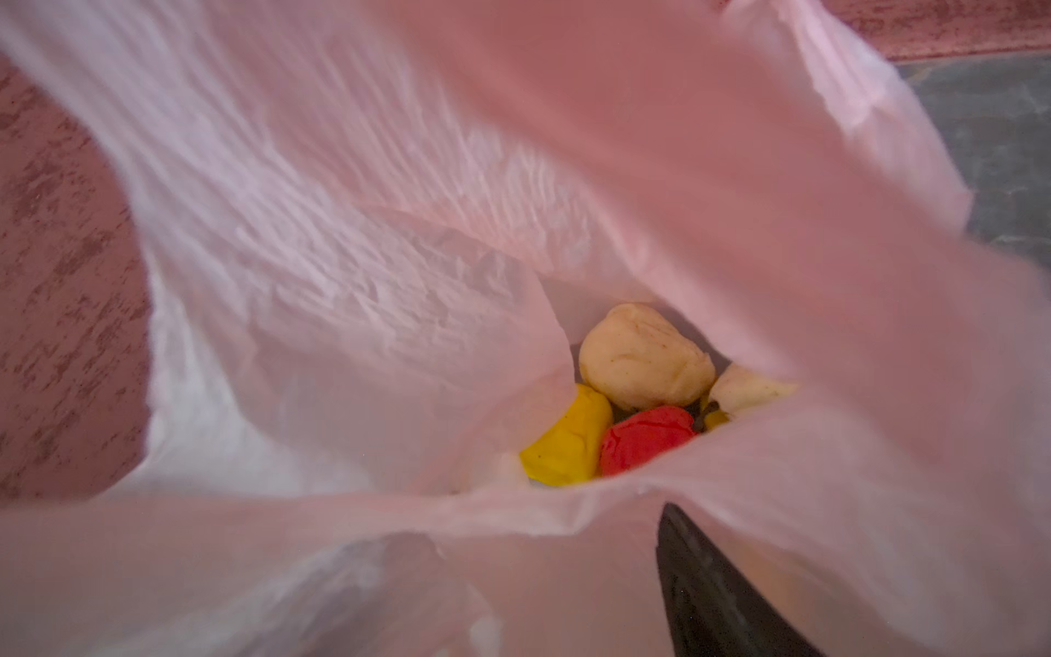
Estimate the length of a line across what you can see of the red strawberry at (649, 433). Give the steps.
Actual size ≈ 5.7 cm
Endpoints: (600, 458), (690, 414)
Size in pixels = √((690 − 600)² + (458 − 414)²) = 100 px
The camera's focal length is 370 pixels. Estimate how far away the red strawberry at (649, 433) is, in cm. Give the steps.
Distance from the camera = focal length × actual size ÷ size in pixels = 370 × 5.7 ÷ 100 = 21.1 cm
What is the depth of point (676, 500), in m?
0.177
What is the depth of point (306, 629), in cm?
6.1
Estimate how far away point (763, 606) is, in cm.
6.3
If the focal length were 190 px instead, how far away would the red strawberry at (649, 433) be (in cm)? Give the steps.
Distance from the camera = focal length × actual size ÷ size in pixels = 190 × 5.7 ÷ 100 = 10.8 cm
